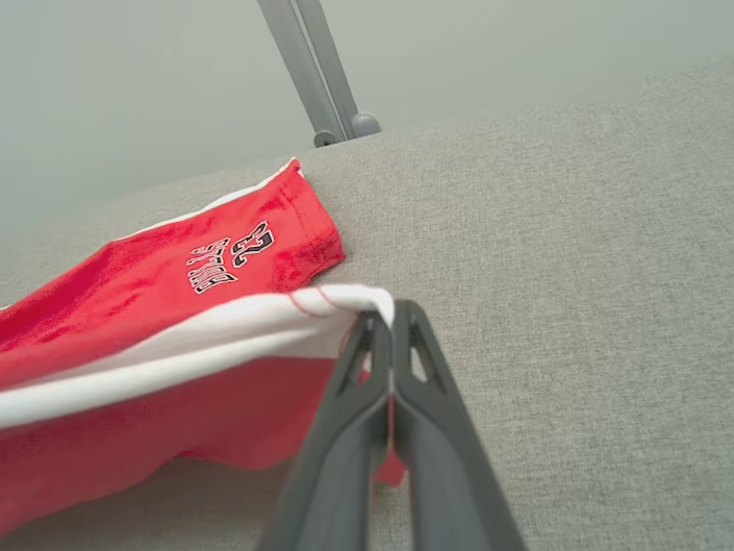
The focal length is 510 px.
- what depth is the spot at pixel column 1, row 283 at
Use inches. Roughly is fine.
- 18 inches
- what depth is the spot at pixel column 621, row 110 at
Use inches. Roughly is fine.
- 14 inches
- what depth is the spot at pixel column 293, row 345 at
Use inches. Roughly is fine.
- 4 inches
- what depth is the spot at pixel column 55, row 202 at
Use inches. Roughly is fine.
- 36 inches
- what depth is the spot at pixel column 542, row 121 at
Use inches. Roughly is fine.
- 15 inches
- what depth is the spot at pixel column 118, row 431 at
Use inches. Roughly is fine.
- 7 inches
